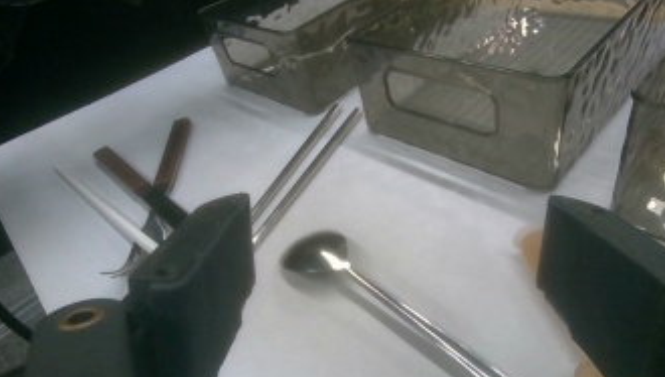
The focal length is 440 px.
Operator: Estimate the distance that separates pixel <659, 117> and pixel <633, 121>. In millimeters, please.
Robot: Approx. 11 millimeters.
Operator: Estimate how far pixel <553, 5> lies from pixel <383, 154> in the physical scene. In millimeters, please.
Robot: Approx. 269 millimeters.
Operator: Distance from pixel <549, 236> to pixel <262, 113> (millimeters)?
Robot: Approx. 342 millimeters.
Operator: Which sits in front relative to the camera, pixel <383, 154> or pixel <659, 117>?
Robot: Pixel <659, 117>.
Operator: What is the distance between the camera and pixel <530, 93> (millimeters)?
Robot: Approx. 219 millimeters.
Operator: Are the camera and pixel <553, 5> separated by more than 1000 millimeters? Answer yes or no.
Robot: No.
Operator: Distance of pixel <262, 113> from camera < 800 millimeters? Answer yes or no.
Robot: Yes.
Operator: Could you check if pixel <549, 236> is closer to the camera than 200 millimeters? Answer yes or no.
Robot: Yes.
